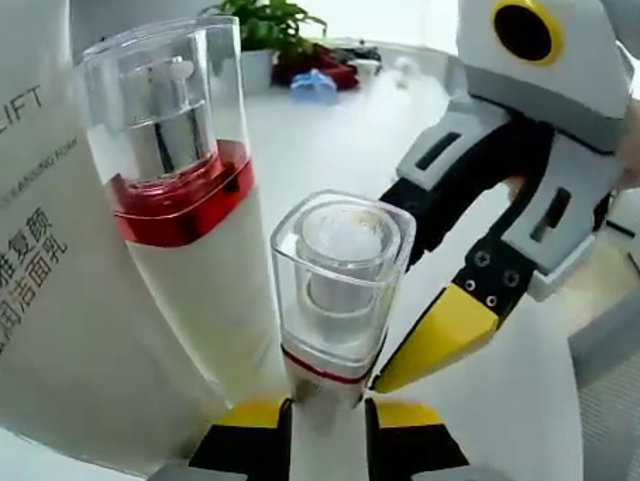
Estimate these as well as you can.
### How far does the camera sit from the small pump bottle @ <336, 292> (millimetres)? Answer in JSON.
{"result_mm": 61}

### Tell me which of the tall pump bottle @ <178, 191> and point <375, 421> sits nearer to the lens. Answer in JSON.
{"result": "tall pump bottle @ <178, 191>"}

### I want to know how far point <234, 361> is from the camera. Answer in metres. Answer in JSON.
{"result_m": 0.096}

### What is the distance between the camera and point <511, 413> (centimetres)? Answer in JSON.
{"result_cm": 13.1}

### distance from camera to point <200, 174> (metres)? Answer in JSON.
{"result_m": 0.065}

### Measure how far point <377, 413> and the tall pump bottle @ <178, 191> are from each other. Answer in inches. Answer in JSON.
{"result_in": 3.6}

